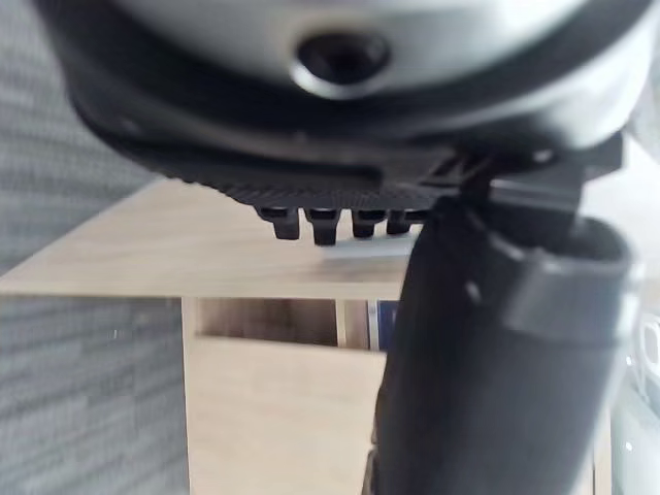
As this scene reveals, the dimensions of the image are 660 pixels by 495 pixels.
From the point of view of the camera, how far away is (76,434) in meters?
0.577

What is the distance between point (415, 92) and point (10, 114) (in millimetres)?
759

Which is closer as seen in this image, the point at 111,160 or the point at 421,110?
the point at 421,110

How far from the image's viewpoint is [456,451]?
54mm

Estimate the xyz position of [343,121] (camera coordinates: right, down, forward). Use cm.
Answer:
(0.0, -2.2, 4.7)

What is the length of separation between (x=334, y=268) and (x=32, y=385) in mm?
676

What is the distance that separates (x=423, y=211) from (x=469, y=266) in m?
0.038

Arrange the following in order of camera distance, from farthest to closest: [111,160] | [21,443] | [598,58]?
[111,160] > [21,443] > [598,58]

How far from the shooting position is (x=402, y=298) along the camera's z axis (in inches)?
2.57

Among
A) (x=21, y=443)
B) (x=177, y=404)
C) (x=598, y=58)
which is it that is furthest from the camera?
(x=177, y=404)

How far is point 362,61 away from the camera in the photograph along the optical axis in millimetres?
43

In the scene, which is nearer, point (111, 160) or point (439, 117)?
point (439, 117)

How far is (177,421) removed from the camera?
0.775 m

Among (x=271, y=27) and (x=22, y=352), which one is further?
(x=22, y=352)

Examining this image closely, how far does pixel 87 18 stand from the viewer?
4.4 centimetres

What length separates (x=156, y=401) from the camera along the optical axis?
72.3 centimetres

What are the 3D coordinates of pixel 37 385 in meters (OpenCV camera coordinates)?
(-0.532, 0.208, 0.525)

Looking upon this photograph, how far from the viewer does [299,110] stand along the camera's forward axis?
0.047 metres

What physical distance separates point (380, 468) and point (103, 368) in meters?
0.758

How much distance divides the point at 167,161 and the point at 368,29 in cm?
4.4

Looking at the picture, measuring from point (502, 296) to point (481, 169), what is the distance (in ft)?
0.072

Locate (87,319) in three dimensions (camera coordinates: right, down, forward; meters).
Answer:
(-0.501, 0.105, 0.599)

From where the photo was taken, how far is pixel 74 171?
583 millimetres
